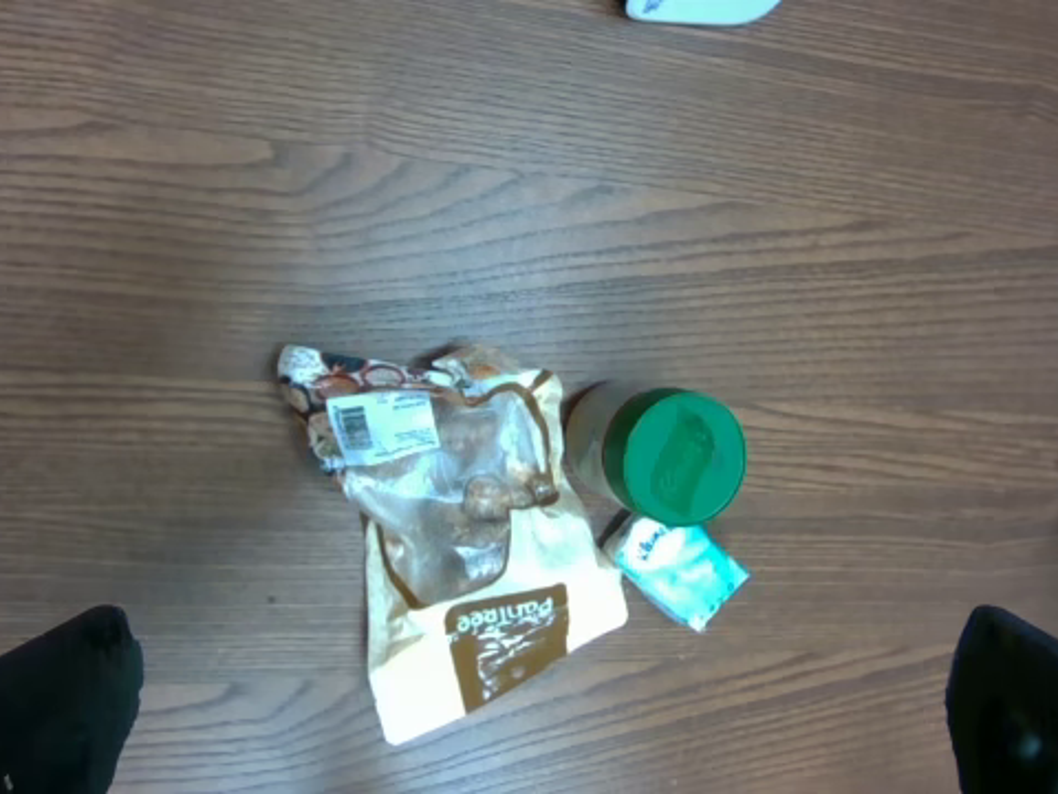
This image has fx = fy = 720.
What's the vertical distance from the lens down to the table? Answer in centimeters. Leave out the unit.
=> 39.1
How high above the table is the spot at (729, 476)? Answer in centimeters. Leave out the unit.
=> 8.3
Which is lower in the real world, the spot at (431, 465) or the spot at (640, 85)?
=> spot at (640, 85)
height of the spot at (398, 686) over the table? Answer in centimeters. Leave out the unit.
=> 2.6
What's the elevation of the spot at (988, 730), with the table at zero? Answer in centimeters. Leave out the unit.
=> 32.7
